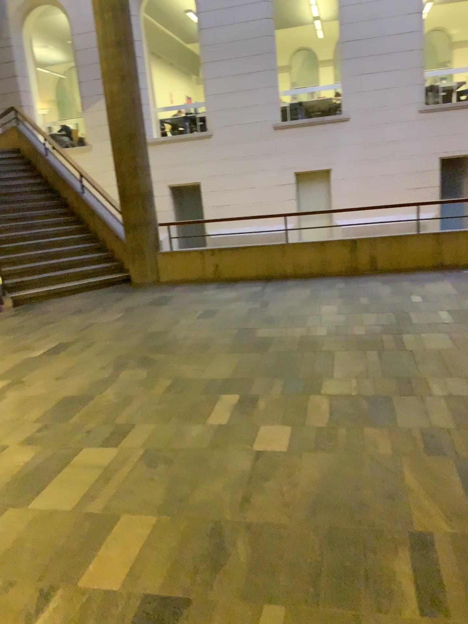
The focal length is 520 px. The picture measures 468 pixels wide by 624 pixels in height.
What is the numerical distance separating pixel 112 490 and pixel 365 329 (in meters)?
2.95

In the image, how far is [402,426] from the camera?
2.98 meters

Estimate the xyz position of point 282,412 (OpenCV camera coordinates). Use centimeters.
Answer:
(32, 68, 332)

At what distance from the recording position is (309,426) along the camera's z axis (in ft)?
10.2

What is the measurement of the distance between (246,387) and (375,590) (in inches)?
78.9

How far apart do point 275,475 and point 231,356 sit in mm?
1876

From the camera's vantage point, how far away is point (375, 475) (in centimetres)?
254

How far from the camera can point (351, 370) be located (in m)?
3.89

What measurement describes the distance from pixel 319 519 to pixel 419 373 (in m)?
1.81

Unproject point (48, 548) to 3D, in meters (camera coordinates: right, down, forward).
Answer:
(-0.79, 1.05, 2.23)

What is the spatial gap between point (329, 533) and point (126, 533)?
88 cm

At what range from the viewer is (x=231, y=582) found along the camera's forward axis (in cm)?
195

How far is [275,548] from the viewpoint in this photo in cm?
211

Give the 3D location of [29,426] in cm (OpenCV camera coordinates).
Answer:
(-135, 81, 344)

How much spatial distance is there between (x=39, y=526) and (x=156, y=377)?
1.80m

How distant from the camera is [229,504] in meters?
2.42

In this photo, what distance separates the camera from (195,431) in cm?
317

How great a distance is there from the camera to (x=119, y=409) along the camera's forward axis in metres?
3.59
